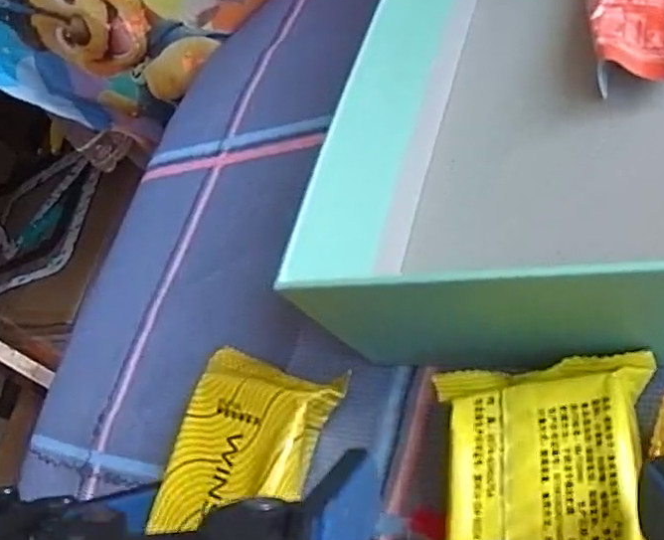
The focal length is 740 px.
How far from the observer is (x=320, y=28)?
0.40 m

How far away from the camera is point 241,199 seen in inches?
14.15

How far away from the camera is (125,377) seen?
0.35m

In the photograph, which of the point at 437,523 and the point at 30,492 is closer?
the point at 437,523

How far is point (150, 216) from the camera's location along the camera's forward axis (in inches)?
16.05

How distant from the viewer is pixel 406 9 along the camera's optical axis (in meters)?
0.28

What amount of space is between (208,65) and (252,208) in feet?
0.53

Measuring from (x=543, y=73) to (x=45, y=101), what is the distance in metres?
0.42

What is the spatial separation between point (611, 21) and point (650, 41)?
0.02 meters

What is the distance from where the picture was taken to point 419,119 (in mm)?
289

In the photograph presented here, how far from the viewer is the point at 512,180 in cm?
26.2

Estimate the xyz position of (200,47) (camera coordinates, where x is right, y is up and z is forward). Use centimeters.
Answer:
(-9.2, 14.6, 47.4)

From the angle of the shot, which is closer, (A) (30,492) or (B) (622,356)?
(B) (622,356)

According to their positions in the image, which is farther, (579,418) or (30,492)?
(30,492)

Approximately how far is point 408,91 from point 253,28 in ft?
0.68

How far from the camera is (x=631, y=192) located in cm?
22.9

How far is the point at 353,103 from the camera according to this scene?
0.835 ft

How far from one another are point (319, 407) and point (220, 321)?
8.5 centimetres

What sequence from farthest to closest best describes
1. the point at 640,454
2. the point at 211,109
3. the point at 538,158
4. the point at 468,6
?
the point at 211,109
the point at 468,6
the point at 538,158
the point at 640,454

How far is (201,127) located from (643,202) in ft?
0.89

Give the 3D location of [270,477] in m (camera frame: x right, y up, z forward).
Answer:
(-0.022, -0.068, 0.238)

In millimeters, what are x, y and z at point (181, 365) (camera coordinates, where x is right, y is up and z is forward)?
(-68, -41, 324)

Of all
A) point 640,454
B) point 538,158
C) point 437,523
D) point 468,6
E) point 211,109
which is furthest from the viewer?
point 211,109
